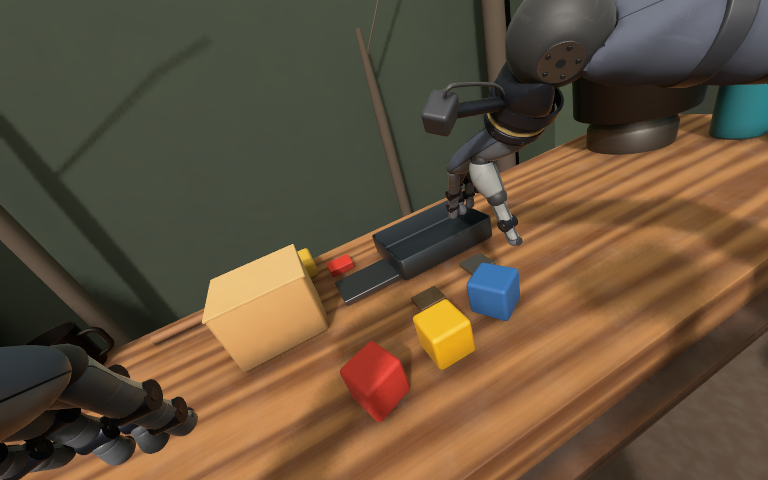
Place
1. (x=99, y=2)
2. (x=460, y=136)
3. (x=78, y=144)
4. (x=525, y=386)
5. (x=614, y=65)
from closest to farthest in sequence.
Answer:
(x=614, y=65)
(x=525, y=386)
(x=99, y=2)
(x=78, y=144)
(x=460, y=136)

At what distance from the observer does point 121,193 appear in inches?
79.92

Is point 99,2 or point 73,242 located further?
point 73,242

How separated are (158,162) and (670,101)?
2591 millimetres

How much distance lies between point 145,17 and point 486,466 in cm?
261.9

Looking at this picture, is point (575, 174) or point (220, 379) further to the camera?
point (575, 174)

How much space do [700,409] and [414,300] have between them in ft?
4.250

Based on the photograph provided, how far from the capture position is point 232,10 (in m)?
1.915

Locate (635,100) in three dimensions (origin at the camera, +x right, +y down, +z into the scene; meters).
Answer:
(0.585, -0.325, 0.698)

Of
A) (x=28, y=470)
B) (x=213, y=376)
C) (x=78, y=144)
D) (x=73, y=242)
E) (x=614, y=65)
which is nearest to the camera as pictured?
(x=28, y=470)

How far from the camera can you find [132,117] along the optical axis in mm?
1913

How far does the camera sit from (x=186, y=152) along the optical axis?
208.9 centimetres

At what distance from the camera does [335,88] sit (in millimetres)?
2312

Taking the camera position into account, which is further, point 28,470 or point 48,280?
point 48,280

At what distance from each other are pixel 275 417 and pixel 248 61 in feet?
7.611

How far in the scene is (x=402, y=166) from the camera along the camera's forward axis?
2.766 m

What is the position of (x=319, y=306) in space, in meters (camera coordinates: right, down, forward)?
(-0.110, 0.113, 0.510)

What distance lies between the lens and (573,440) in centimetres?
36.5

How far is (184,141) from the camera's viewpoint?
206.2cm

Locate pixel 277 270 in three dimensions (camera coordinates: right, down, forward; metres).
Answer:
(-0.180, 0.052, 0.507)

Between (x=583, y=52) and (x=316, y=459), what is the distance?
46.6 cm

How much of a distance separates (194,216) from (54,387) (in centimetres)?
252.9

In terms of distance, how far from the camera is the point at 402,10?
7.541 ft
